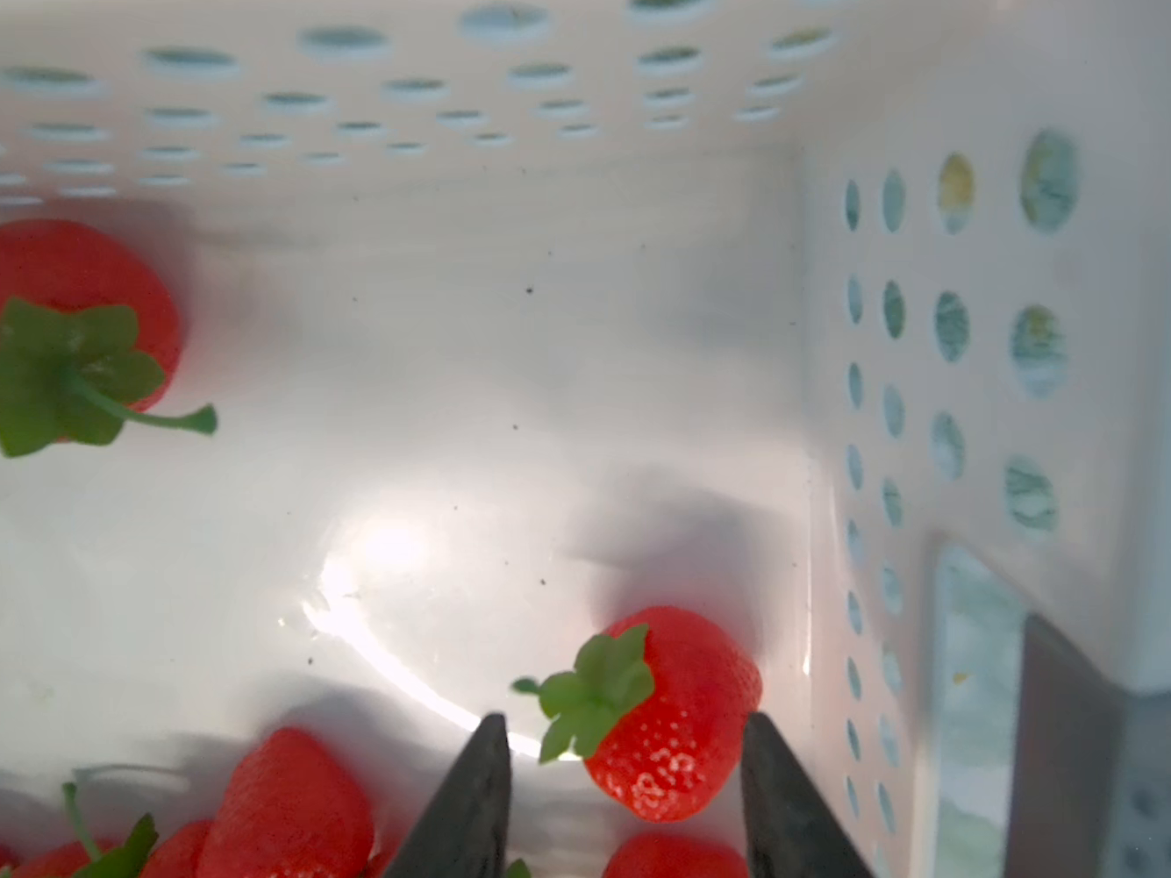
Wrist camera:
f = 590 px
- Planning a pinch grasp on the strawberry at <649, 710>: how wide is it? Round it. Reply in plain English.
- About 0.04 meters.
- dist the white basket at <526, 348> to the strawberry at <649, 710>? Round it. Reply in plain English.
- Approximately 0.08 meters.
